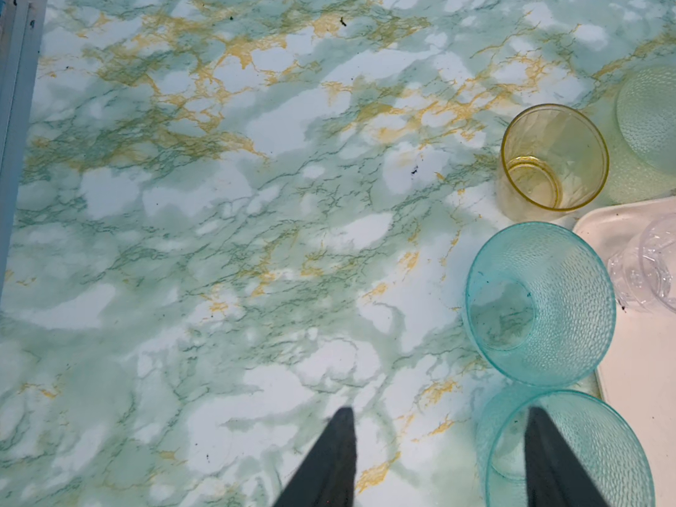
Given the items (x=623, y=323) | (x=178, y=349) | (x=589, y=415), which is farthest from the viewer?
(x=178, y=349)

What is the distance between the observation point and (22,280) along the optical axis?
0.387 m

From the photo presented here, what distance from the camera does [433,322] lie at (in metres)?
0.321

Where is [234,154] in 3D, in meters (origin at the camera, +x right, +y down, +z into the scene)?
(-0.083, -0.082, 0.375)

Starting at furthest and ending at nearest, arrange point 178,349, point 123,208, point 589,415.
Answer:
point 123,208
point 178,349
point 589,415

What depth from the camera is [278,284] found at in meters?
0.349

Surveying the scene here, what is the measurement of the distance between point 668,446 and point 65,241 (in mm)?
479

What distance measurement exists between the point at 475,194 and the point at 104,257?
0.297 metres

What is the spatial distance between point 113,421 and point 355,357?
0.559ft

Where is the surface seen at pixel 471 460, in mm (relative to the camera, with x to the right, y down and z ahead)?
(97, 136, 301)

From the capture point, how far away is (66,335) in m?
0.373

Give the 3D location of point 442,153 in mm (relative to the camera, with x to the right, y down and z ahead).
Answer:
(91, -81, 343)

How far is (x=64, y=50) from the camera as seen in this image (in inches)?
16.63

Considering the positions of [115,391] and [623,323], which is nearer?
[623,323]

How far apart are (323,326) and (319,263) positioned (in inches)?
1.79

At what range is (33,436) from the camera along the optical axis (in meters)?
0.363

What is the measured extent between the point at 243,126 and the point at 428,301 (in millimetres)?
213

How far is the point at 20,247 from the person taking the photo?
393 millimetres

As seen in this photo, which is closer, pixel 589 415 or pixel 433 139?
pixel 589 415

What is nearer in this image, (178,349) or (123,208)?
(178,349)

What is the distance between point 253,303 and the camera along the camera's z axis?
350mm

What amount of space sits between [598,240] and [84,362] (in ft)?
1.310

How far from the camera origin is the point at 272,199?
36.3cm
